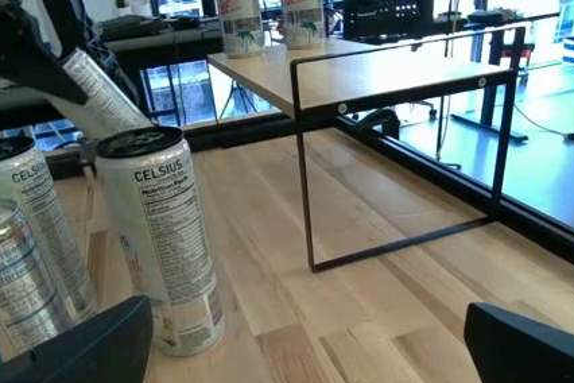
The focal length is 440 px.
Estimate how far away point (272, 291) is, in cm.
38.0
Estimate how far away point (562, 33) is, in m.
3.644
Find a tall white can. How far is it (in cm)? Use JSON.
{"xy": [244, 49], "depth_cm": 59.3}
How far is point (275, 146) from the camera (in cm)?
72.0
